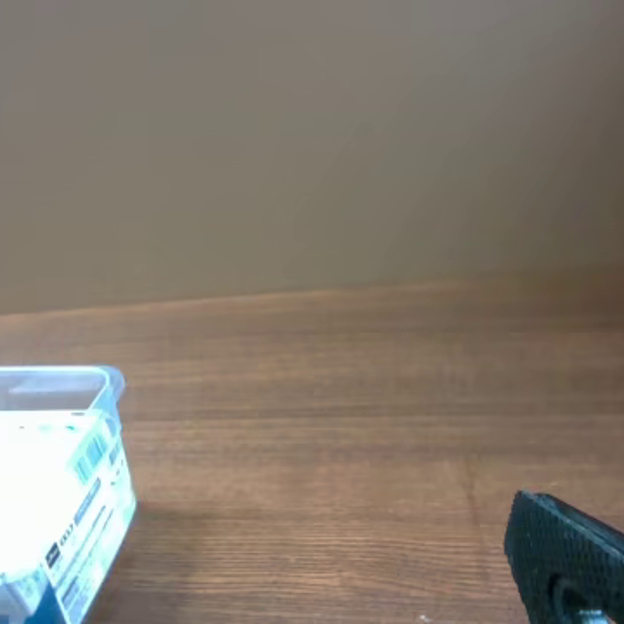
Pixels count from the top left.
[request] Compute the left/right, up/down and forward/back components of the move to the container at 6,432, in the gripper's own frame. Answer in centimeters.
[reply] You'd move 14.4 cm left, 12.8 cm down and 19.3 cm forward.
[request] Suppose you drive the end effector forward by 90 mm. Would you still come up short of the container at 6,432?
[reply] yes
